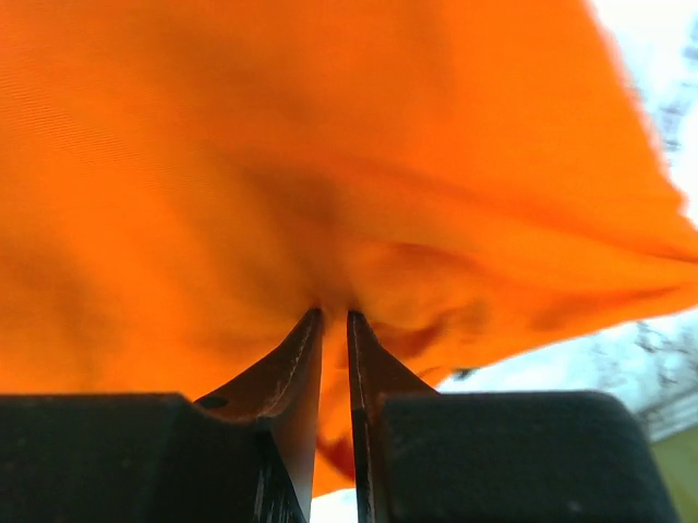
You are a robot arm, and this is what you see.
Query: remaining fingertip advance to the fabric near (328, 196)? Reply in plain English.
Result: Counting only the direction the gripper points, the fabric near (328, 196) is ahead of the jaw tips by 0.4 in.
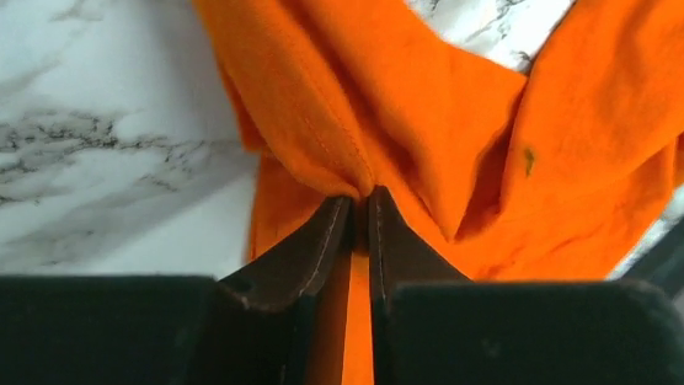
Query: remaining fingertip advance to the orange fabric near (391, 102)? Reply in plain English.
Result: Counting only the direction the gripper points, the orange fabric near (391, 102) is ahead of the jaw tips by 0.8 in.
